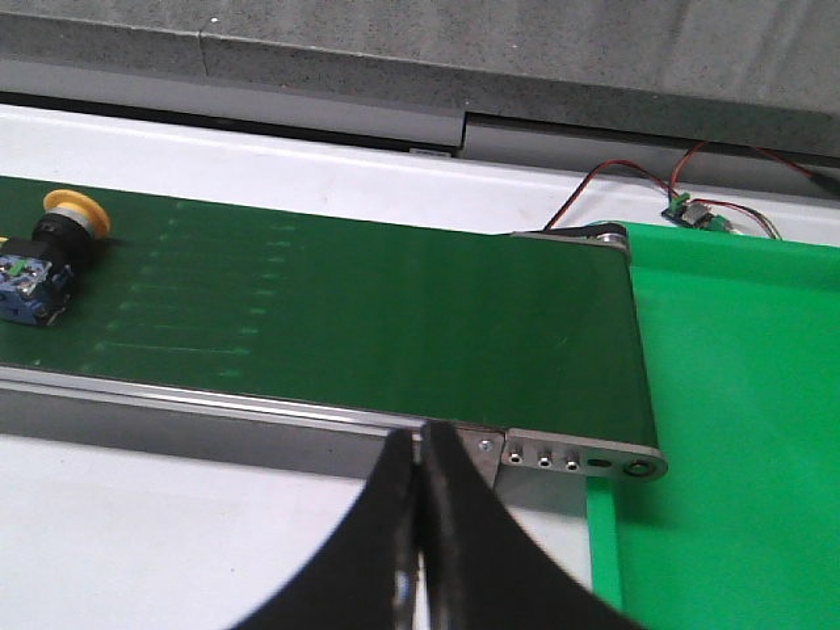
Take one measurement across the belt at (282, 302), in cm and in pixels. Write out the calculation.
Actual size ≈ 32.3 cm
Edges: (83, 277), (641, 347)
Size in the image = √((641 - 83)² + (347 - 277)²) = 562 px
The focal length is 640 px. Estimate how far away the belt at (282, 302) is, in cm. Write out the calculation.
Depth = focal length × actual size / size in the image = 640 × 32.3 / 562 = 36.8 cm
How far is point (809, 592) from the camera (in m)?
0.34
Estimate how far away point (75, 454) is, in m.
0.38
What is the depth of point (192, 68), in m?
0.55
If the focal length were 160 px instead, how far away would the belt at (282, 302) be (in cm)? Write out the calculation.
Depth = focal length × actual size / size in the image = 160 × 32.3 / 562 = 9.2 cm
